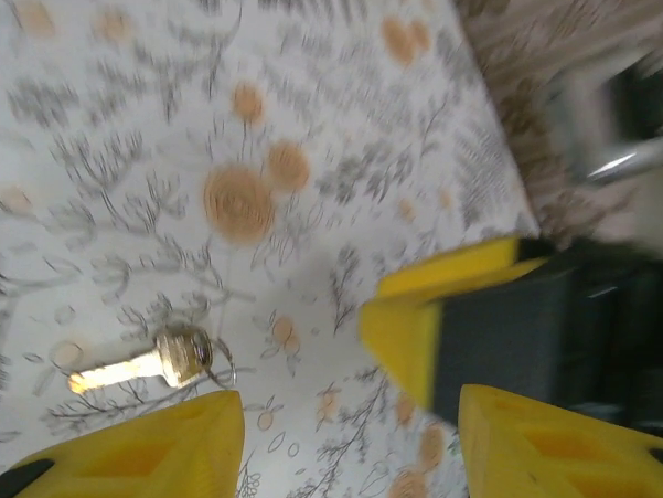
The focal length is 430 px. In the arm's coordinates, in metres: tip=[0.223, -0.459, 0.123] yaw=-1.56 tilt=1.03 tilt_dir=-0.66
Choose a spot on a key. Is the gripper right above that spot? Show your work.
Key: pixel (180, 356)
Going straight down, the gripper lands at: (151, 396)
Error right in the picture ≈ 0.010 m
Error up in the picture ≈ 0.015 m
Picture right, in the arm's axes = (cos(yaw), sin(yaw)) = (cos(-1.56), sin(-1.56)) = (0.011, -1.000)
Picture up, in the arm's axes = (-sin(yaw), cos(yaw)) = (1.000, 0.011)
Move = error right × picture right + error up × picture up = 0.010 × (0.011, -1.000) + 0.015 × (1.000, 0.011) = (0.015, -0.010) m
New position = tip + move = (0.223, -0.459) + (0.015, -0.010) = (0.238, -0.469) m
Length of the move = √(0.015² + (-0.010)²) = 0.018 m
Lined up (within 0.02 m)? 0.018 < 0.02, so yes
